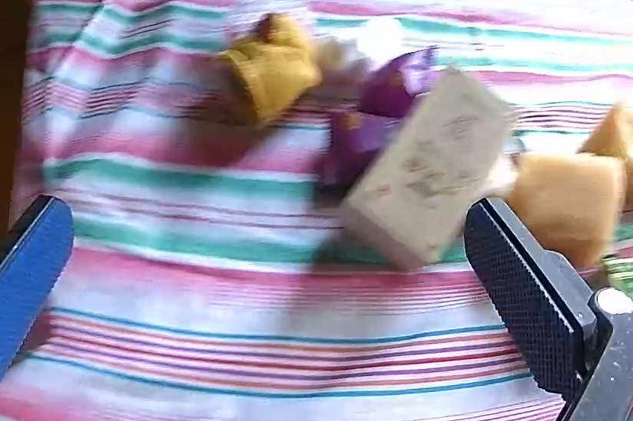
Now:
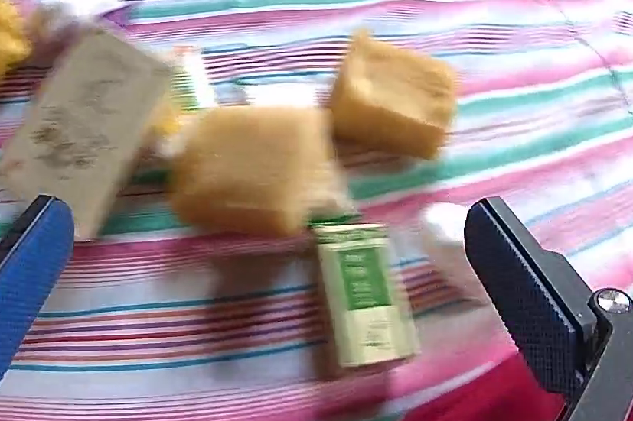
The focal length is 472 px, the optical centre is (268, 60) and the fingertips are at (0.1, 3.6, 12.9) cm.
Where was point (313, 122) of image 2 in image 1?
[616, 171]
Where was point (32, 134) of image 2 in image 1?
[402, 162]
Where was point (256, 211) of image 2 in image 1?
[583, 241]
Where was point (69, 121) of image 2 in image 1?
[438, 153]
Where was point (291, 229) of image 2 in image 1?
[595, 259]
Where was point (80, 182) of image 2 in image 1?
[447, 211]
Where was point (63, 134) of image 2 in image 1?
[434, 164]
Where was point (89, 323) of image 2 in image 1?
[407, 347]
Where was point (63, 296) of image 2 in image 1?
[380, 322]
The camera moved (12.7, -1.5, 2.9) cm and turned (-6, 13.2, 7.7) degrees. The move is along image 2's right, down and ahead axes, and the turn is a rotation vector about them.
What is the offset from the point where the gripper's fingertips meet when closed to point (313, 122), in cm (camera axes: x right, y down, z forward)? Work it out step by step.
Match in image 1: (616, 171)
Lens distortion: too large to triangulate
Depth by eye ≈ 22.1 cm
Right of the camera = (x - centre x) · depth / focal length = (313 - 268) · 22.1 / 472 = 2.1 cm
Down from the camera = (y - centre y) · depth / focal length = (122 - 60) · 22.1 / 472 = 2.9 cm
Offset = (right, down, depth) - fingertips = (2.1, 2.9, 22.1) - (0.1, 3.6, 12.9) = (2.0, -0.7, 9.2) cm
Between the fingers? no
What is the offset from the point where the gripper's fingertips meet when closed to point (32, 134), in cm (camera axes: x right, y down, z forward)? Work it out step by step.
Match in image 1: (402, 162)
Lens distortion: too large to triangulate
Depth by eye ≈ 20.2 cm
Right of the camera ≈ -11.2 cm
Down from the camera ≈ 3.5 cm
Offset = (right, down, depth) - fingertips = (-11.2, 3.5, 20.2) - (0.1, 3.6, 12.9) = (-11.3, -0.1, 7.3) cm
Between the fingers? no
